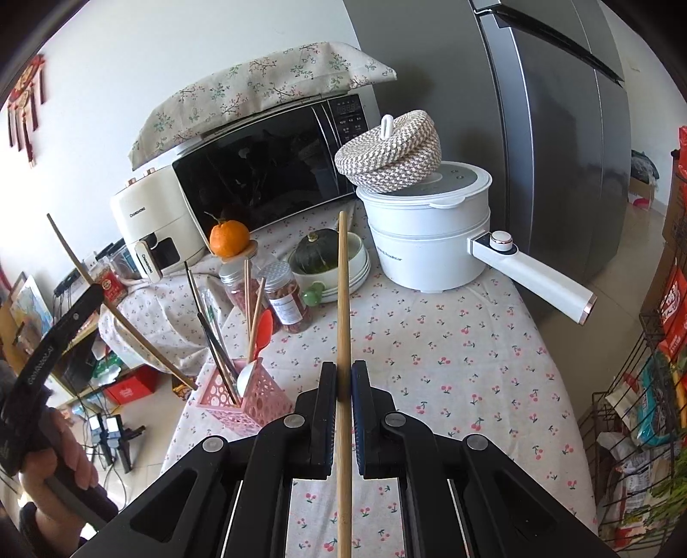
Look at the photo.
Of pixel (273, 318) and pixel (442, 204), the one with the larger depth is pixel (273, 318).
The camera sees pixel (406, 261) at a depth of 417 mm.
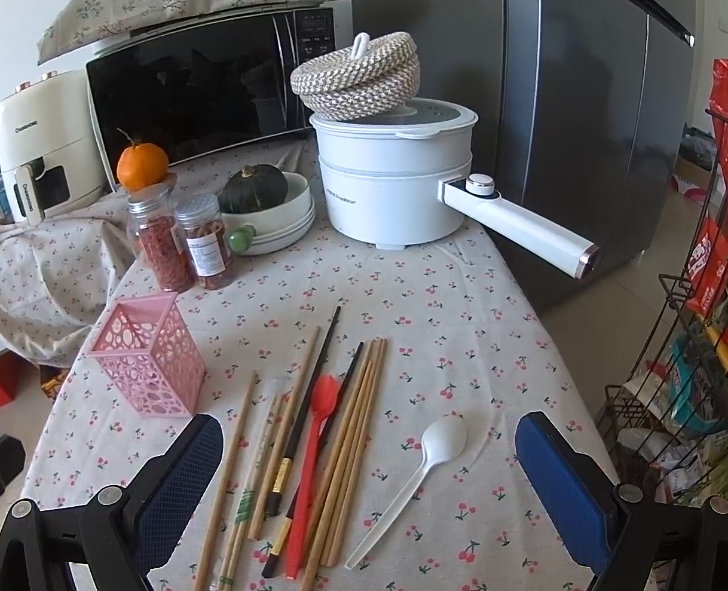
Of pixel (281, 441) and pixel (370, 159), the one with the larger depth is pixel (370, 159).
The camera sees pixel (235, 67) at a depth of 523 mm.
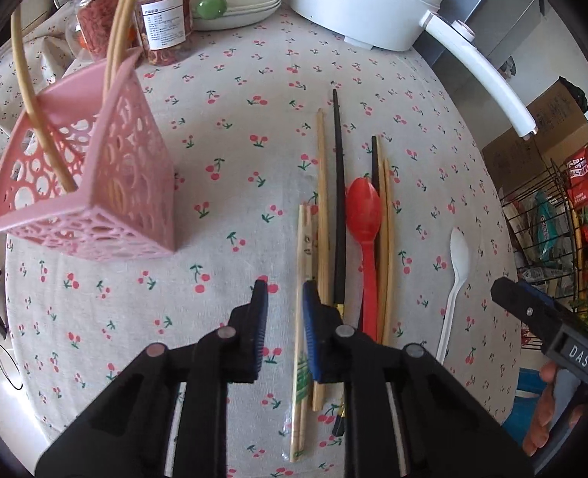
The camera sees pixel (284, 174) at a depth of 165 mm.
